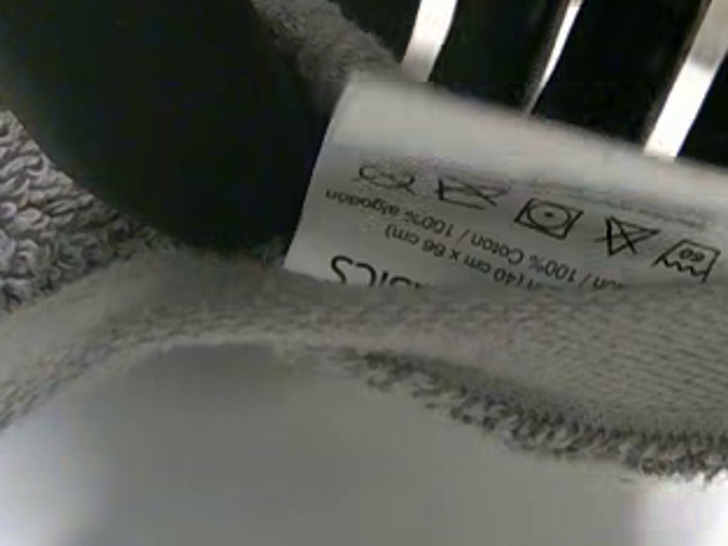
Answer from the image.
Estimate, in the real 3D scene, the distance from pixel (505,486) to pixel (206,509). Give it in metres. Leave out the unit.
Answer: 0.101
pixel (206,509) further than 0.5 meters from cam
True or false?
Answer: false
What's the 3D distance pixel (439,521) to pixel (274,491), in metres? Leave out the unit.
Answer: 0.054
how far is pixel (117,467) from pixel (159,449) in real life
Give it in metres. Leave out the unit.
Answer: 0.014
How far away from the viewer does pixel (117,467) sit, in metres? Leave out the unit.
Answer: 0.290
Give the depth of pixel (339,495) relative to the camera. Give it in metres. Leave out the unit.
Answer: 0.299
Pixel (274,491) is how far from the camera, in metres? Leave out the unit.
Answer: 0.296
